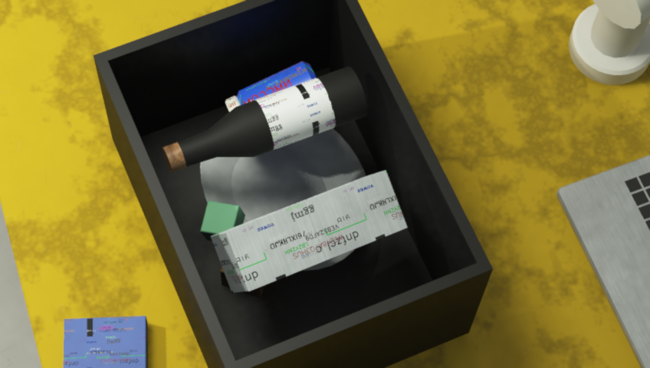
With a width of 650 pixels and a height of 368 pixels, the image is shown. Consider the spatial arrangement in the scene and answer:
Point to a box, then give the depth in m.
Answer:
[309, 232], 1.668 m

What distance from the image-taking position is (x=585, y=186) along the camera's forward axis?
1.889m

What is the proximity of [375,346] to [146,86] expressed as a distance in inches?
15.99

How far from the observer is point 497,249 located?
1.866m

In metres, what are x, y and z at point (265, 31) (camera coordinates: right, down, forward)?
(-0.069, -0.179, 1.797)

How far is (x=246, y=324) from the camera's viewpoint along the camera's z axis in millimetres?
1815

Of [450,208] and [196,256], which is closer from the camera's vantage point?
[450,208]

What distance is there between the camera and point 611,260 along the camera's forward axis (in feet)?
6.075

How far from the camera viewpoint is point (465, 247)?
5.393 ft

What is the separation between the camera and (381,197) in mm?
1697

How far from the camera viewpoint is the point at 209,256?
184.8cm

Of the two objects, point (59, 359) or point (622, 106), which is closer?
point (59, 359)

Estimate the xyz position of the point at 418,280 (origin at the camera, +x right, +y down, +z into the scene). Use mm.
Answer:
(112, 116, 1843)

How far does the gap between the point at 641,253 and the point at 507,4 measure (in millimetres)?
377

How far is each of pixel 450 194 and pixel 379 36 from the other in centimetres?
38.7

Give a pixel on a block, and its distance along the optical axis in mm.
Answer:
[221, 218], 1724 mm

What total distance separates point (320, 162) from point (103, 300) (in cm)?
31.3

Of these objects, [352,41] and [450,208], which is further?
[352,41]

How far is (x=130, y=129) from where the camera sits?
167.2cm
